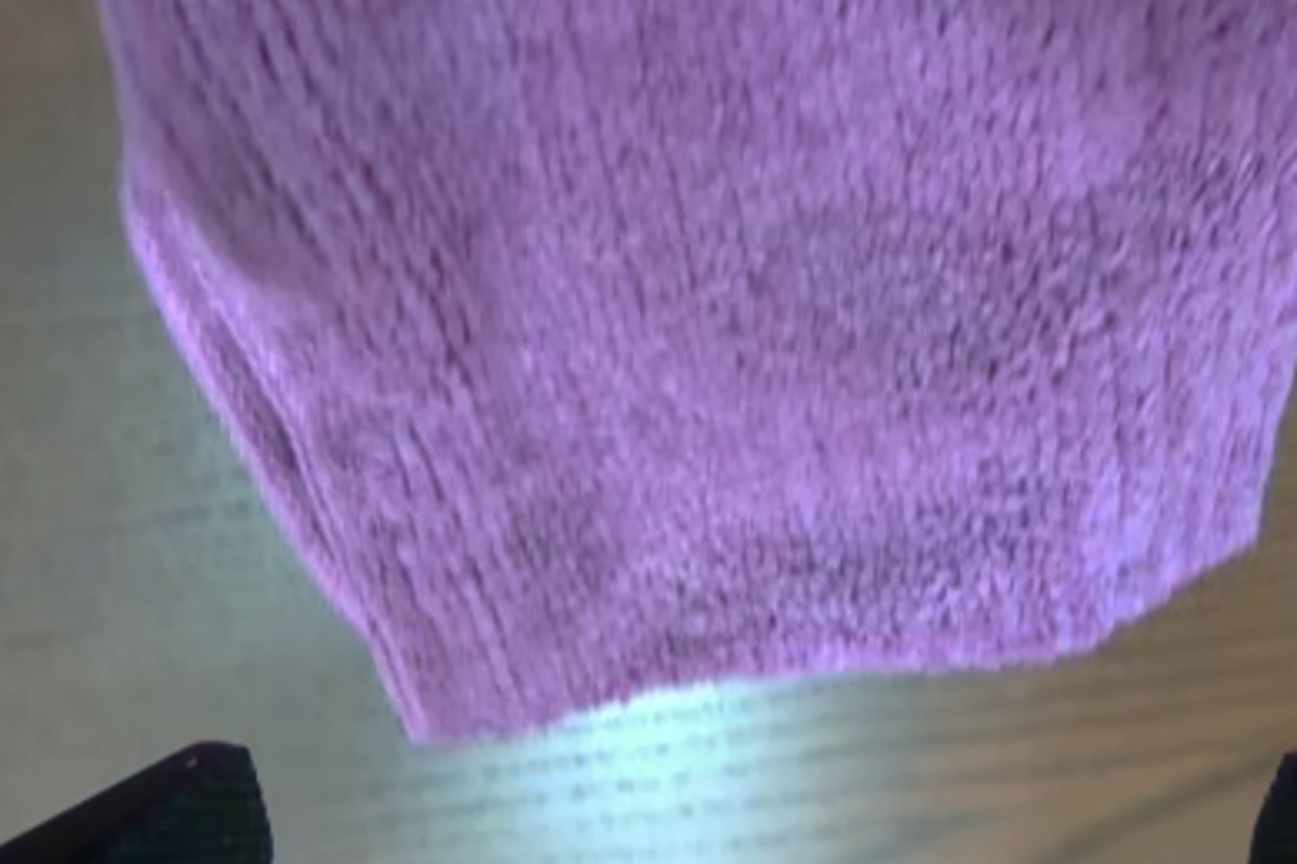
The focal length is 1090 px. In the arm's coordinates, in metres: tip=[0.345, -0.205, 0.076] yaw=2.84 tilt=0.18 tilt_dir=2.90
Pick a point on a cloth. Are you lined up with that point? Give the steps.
Cloth: at (728, 168)
Spot straight below the gripper: (661, 470)
Error right in the picture ≈ 0.009 m
Error up in the picture ≈ 0.043 m
Picture right, in the arm's axes = (cos(yaw), sin(yaw)) = (cos(2.84), sin(2.84)) = (-0.955, 0.297)
Picture up, in the arm's axes = (-sin(yaw), cos(yaw)) = (-0.297, -0.955)
Move = error right · picture right + error up · picture up = 0.009 · (-0.955, 0.297) + 0.043 · (-0.297, -0.955) = (-0.021, -0.038) m
Target = tip + move = (0.345, -0.205) + (-0.021, -0.038) = (0.324, -0.243) m
Distance to move = √((-0.021)² + (-0.038)²) = 0.043 m
Lined up (within 0.02 m)? 0.043 ≥ 0.02, so no
